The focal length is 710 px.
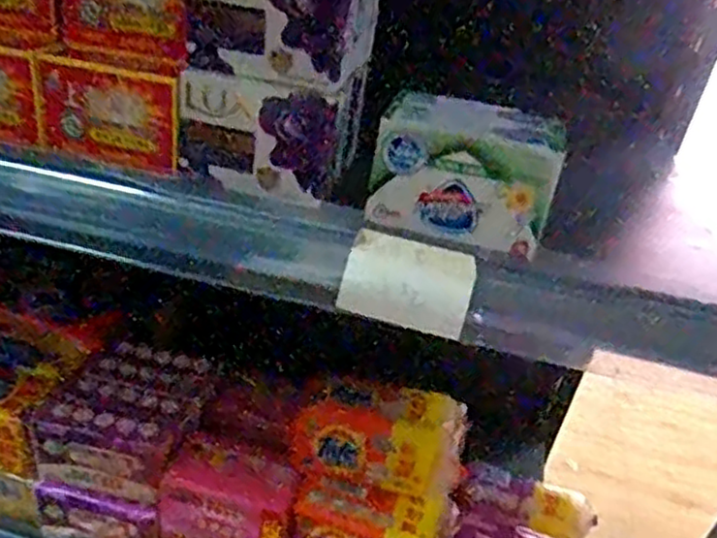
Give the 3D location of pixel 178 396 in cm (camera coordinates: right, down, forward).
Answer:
(-16.3, 11.6, 62.5)

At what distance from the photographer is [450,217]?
39.9cm

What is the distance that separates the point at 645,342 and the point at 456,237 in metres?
0.115

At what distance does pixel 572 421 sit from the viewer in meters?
1.727

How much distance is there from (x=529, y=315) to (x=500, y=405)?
1.440 ft

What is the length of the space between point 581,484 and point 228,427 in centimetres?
119.2

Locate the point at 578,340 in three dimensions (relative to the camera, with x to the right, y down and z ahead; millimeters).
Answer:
(120, 40, 398)

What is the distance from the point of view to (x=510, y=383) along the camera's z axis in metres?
0.813

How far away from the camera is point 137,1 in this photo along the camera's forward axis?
0.435 m

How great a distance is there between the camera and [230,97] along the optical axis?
0.399 metres

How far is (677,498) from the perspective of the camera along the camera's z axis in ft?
4.959

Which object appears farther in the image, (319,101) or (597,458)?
(597,458)

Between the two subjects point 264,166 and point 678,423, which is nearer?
point 264,166

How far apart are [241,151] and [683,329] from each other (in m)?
0.259

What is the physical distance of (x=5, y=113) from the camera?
43.9cm

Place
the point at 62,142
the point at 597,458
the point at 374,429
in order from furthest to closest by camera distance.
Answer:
the point at 597,458 → the point at 374,429 → the point at 62,142

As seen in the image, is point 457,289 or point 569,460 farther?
point 569,460

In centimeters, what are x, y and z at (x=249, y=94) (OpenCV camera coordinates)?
(-6.1, -9.6, 39.7)

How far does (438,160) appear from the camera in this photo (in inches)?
15.45

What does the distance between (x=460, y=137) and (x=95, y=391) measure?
1.259 feet

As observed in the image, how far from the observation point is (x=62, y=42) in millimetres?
434

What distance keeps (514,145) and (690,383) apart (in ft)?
5.516

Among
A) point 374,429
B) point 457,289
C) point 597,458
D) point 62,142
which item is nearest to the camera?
point 457,289
